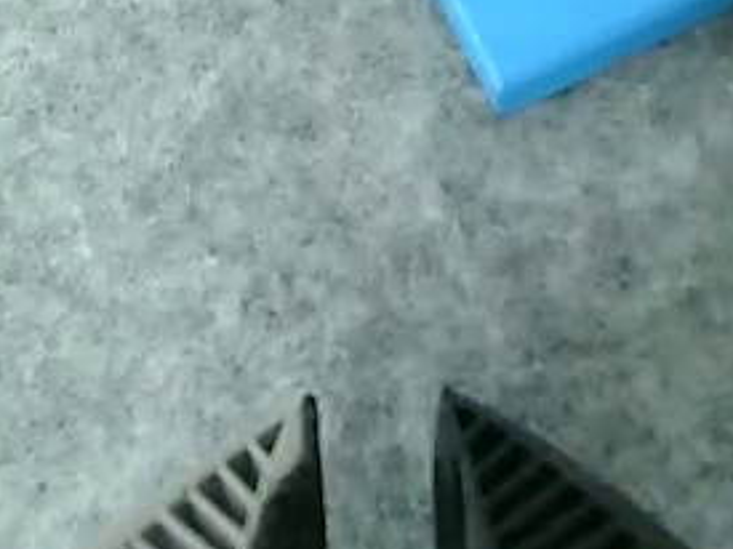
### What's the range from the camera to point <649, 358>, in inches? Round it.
6 inches.

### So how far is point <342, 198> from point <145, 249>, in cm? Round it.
3 centimeters.

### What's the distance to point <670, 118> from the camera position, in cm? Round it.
15 centimeters.

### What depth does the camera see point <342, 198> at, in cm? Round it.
16 centimeters.

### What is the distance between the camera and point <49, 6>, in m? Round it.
0.17 meters.

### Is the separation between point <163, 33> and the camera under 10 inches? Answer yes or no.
Yes.

